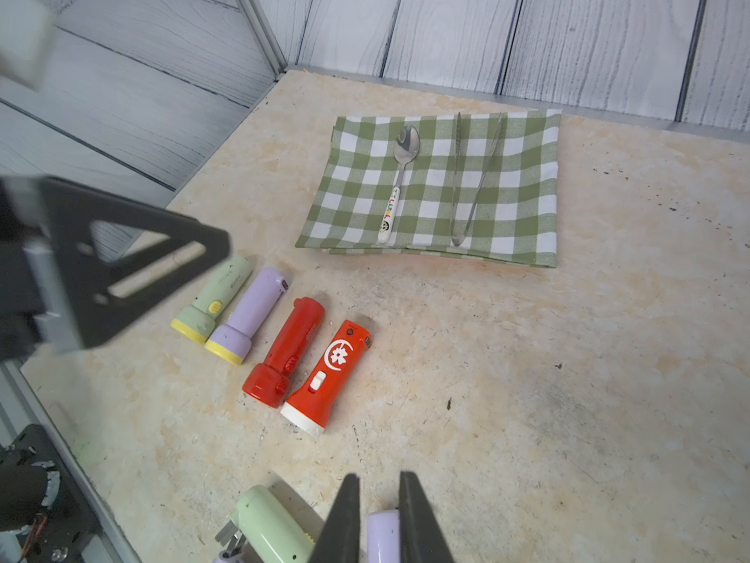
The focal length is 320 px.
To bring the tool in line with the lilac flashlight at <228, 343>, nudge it left.
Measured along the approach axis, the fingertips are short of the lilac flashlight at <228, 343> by 24.2 centimeters.
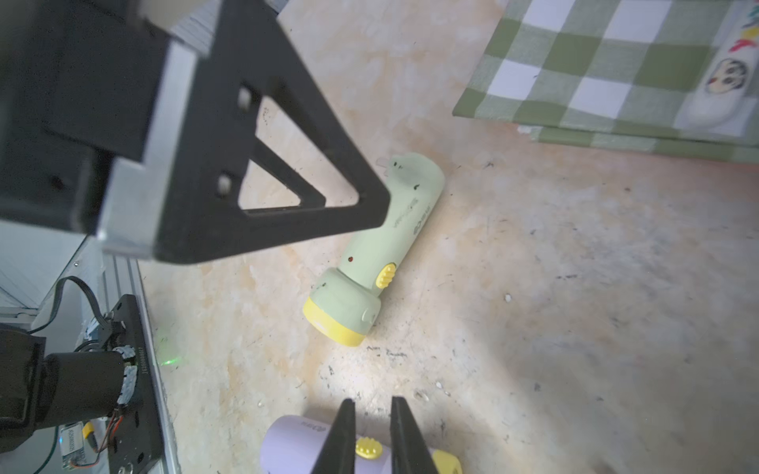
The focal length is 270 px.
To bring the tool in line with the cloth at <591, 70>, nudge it right.
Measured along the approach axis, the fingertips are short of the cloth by 11.6 centimeters.
